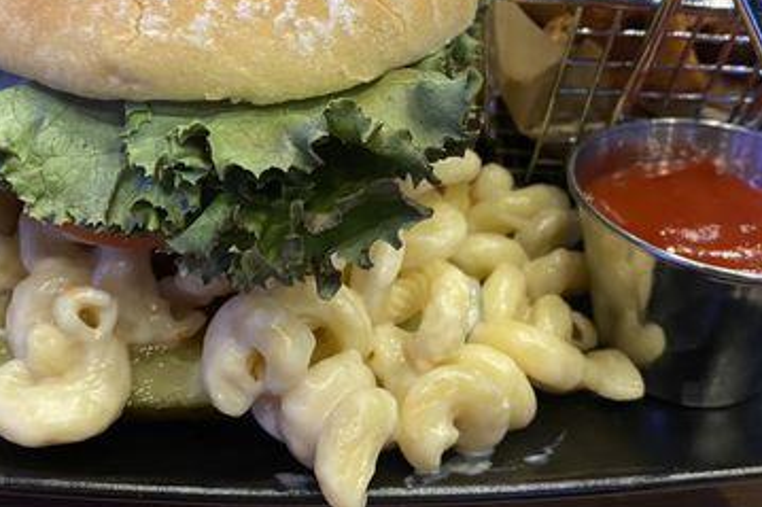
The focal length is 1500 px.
The sandwich @ 211,30 appears at a camera distance of 29.0 cm.
Measured from the camera, the metal ramekin @ 701,298 is 30.7 cm away.
The distance from the camera to the tomato slice @ 111,238 comes out to 30.4 cm.
